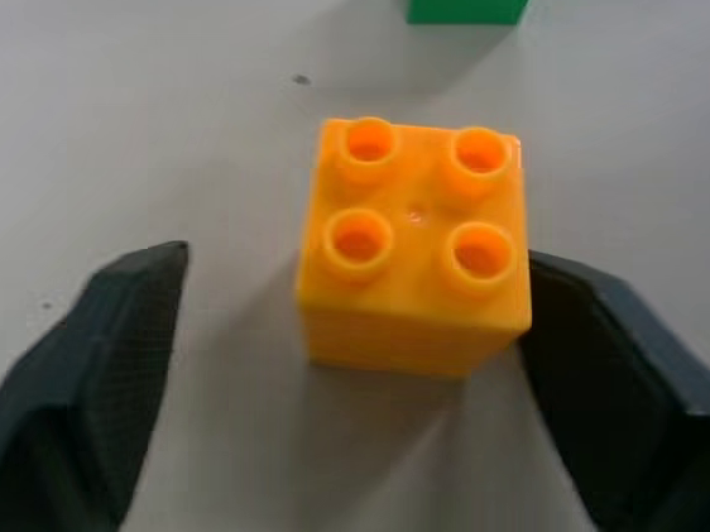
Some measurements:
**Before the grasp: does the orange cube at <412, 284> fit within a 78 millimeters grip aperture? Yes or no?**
Yes.

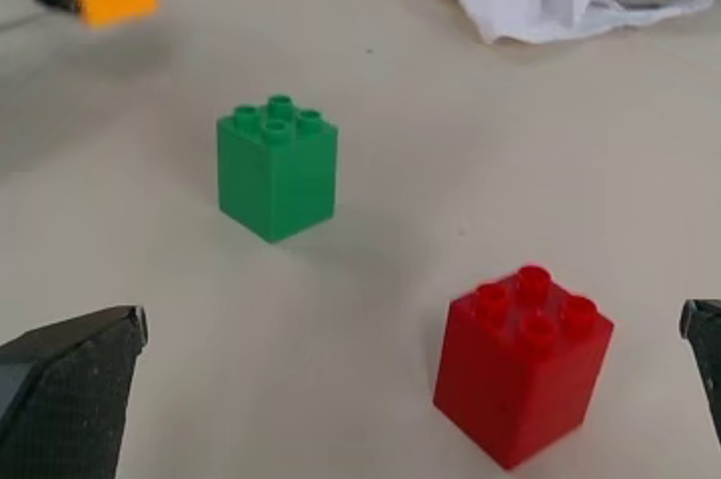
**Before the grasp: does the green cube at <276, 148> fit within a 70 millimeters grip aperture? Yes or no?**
Yes.

